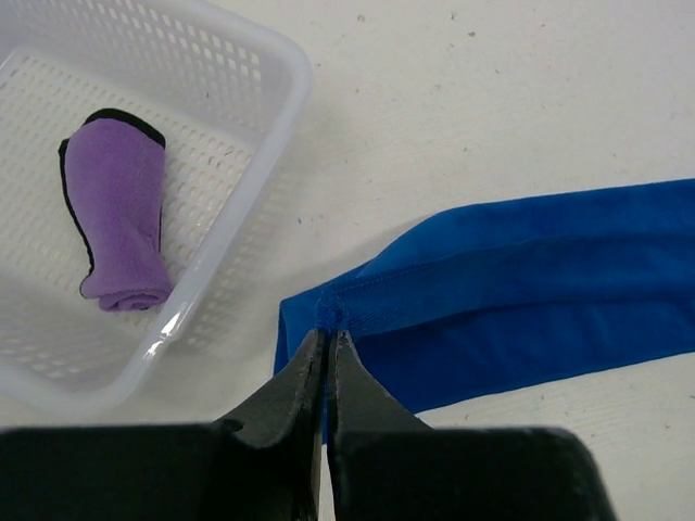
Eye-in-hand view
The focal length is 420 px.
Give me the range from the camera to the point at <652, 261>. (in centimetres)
34.0 cm.

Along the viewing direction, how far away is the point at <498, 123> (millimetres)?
379 mm.

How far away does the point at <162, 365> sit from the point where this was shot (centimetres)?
32.4 cm.

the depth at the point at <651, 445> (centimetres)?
31.2 cm.

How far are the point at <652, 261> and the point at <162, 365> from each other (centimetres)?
39.8 cm.

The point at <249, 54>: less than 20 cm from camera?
No.

